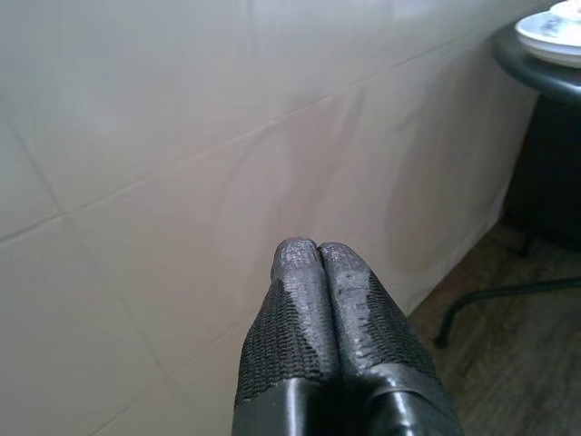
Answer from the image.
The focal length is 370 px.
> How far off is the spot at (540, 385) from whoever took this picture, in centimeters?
80.9 cm
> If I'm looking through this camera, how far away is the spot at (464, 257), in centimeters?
110.6 cm
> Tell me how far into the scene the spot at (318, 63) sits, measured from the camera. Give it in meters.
0.377 m
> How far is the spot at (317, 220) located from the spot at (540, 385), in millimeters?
706 mm
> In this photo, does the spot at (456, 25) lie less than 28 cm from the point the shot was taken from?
no
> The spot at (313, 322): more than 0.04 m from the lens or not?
yes
